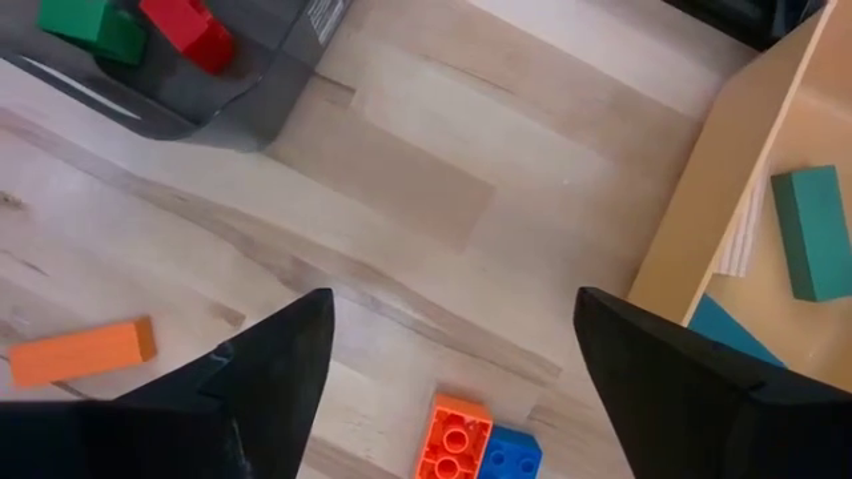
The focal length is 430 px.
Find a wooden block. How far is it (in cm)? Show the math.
Pixel: (77, 354)
Edges: (78, 332), (87, 374)
Size in the image = √((87 - 78)² + (374 - 332)²) = 43 px
True size ≈ 2.4 cm
Depth = focal length · true size / size in the image = 430 · 2.4 / 43 = 24.0 cm
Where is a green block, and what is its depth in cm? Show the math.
Pixel: (806, 188)
Edges: (802, 171), (827, 299)
Size in the image = √((827 - 802)² + (299 - 171)²) = 130 px
True size ≈ 7.1 cm
Depth = focal length · true size / size in the image = 430 · 7.1 / 130 = 23.5 cm
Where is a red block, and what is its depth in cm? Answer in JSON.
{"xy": [193, 31], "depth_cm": 21.2}
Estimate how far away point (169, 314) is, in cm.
25.0
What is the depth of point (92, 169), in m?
0.249
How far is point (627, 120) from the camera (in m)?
0.249
